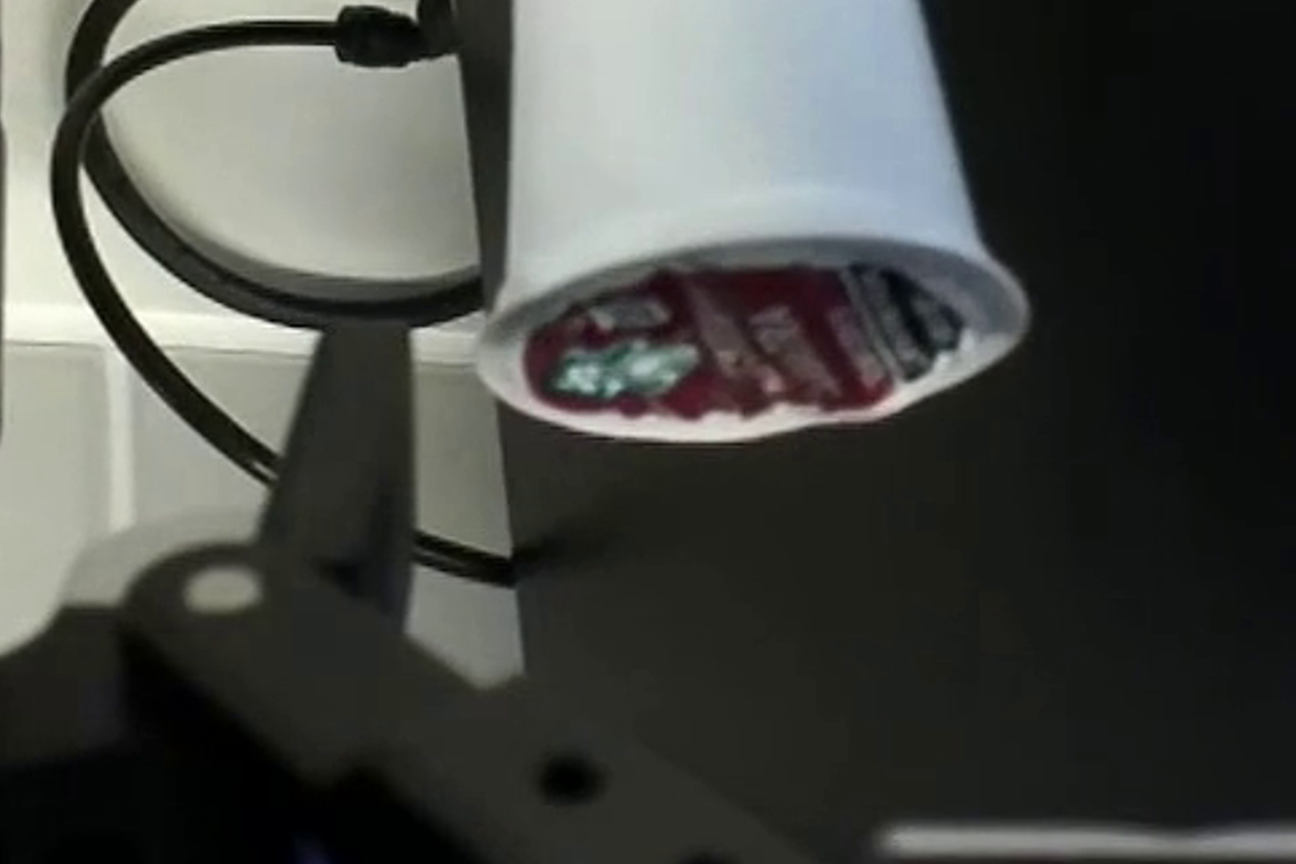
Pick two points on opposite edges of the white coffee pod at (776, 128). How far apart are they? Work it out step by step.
True span ≈ 4.0 cm
Edges: (511, 128), (951, 128)
Span in pixels = 951 − 511 = 440 px
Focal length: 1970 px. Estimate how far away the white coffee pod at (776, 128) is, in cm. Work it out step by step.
Distance from the camera = focal length × true span ÷ span in pixels = 1970 × 4.0 ÷ 440 = 17.9 cm
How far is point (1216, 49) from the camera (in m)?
0.232
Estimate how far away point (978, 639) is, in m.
0.256
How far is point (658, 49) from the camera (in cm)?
17.2
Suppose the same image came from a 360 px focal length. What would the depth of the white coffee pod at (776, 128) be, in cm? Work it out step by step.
Distance from the camera = focal length × true span ÷ span in pixels = 360 × 4.0 ÷ 440 = 3.3 cm
